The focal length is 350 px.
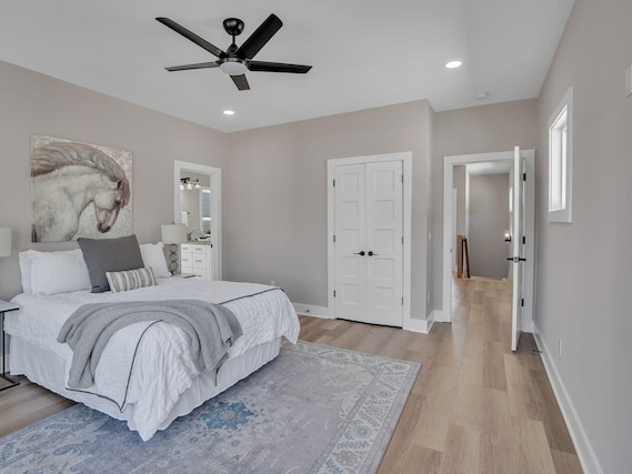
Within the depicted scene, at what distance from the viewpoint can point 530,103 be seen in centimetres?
409

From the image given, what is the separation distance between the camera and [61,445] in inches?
78.7

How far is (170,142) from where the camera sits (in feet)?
14.8

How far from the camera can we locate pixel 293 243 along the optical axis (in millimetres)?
4976

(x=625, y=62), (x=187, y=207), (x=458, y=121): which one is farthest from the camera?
(x=187, y=207)

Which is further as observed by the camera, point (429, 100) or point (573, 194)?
point (429, 100)

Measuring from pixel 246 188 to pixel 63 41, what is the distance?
9.48 feet

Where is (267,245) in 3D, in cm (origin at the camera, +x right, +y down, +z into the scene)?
(-72, 13, 517)

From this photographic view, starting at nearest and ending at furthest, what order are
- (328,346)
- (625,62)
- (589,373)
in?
(625,62)
(589,373)
(328,346)

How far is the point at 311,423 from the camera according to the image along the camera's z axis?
7.52ft

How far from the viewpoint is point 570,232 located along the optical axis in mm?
2446

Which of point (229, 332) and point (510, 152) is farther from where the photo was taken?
point (510, 152)

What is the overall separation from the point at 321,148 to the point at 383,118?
887mm

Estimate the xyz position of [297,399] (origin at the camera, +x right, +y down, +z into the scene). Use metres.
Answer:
(-0.14, 1.19, 2.59)

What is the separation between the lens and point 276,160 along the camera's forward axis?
5.05 m

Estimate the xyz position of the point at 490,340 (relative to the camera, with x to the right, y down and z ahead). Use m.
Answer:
(1.88, 1.12, 3.92)

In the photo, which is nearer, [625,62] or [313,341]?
[625,62]

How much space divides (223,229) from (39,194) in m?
2.52

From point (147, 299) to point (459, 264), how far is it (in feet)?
23.6

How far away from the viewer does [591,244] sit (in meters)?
1.95

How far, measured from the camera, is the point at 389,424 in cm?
228

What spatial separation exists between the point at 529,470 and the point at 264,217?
13.3 ft

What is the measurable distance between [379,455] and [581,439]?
43.8 inches
